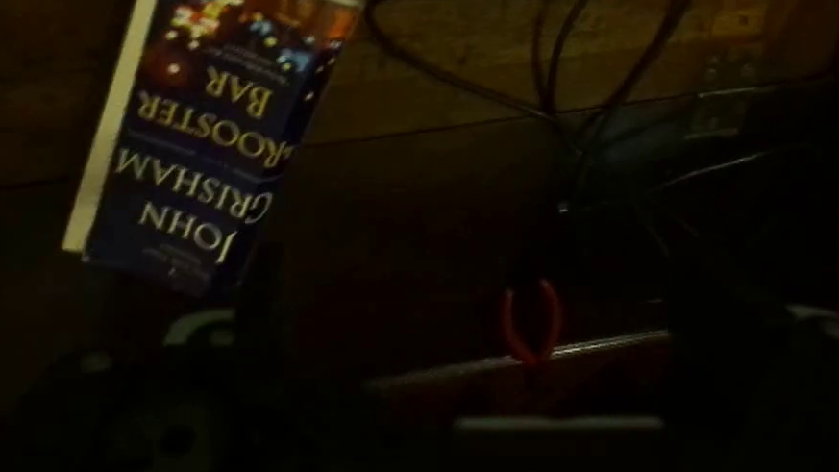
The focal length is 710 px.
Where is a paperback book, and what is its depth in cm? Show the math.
Position in the image: (201, 114)
Edge pixels: (112, 81), (293, 154)
Size in the image = sqrt((293 - 112)^2 + (154 - 81)^2) = 195 px
Real size ≈ 9.9 cm
Depth = focal length * real size / size in the image = 710 * 9.9 / 195 = 36.0 cm
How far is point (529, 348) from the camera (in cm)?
55.4
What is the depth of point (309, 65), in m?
0.352
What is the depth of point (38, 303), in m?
0.447
